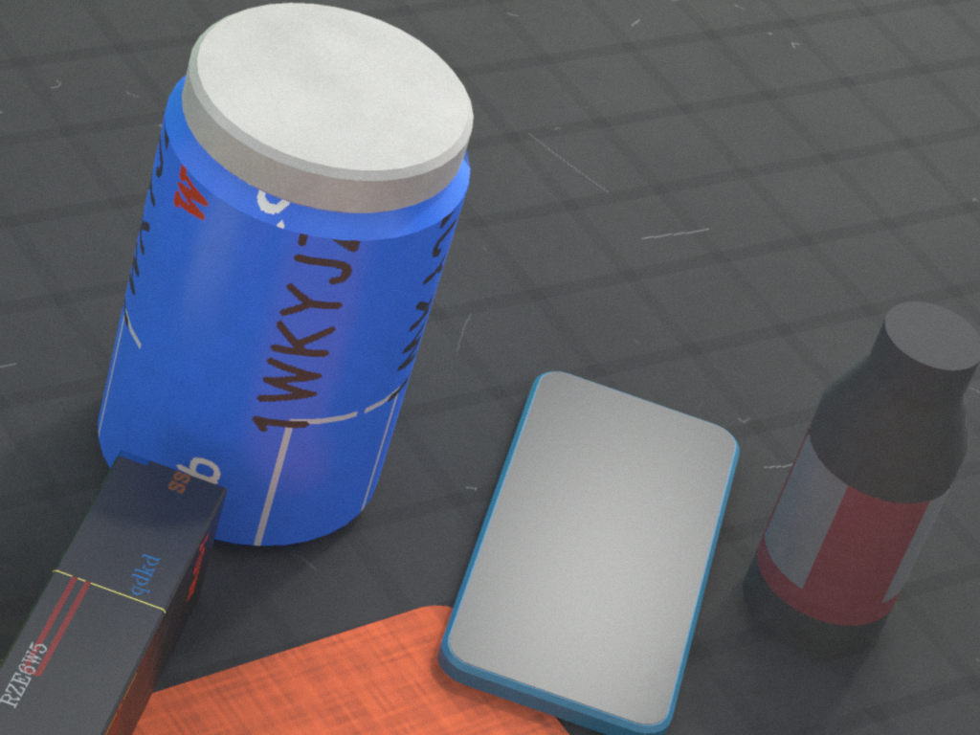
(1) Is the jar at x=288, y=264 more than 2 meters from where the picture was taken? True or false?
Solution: False
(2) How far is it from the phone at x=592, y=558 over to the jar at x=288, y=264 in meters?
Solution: 0.156 meters
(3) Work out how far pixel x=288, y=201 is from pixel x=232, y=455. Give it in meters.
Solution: 0.090 meters
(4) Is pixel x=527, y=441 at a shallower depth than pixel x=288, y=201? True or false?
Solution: False
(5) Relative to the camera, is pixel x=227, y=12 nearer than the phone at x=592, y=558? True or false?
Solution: False
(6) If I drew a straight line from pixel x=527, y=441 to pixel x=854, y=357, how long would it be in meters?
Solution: 0.149 meters
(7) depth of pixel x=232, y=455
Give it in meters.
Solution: 0.841 meters
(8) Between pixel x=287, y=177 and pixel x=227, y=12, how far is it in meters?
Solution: 0.313 meters
